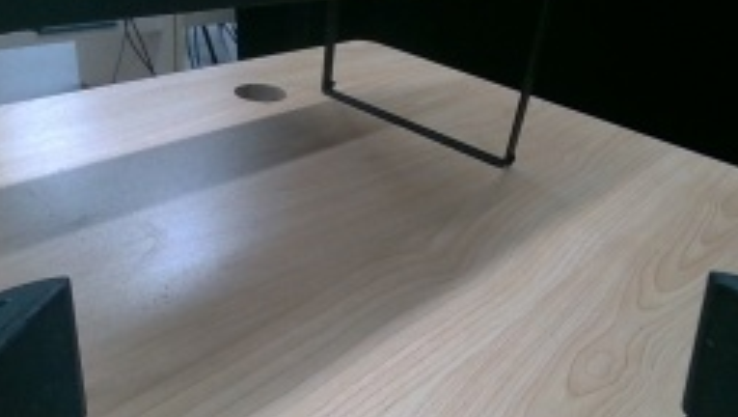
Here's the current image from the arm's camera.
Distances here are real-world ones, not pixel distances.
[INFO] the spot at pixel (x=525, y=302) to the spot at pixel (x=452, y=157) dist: 0.250 meters
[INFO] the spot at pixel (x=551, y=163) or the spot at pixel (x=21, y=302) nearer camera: the spot at pixel (x=21, y=302)
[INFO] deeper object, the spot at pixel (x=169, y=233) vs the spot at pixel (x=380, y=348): the spot at pixel (x=169, y=233)
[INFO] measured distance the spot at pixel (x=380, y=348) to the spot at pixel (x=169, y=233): 0.184 meters
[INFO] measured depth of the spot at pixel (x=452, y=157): 0.664 meters
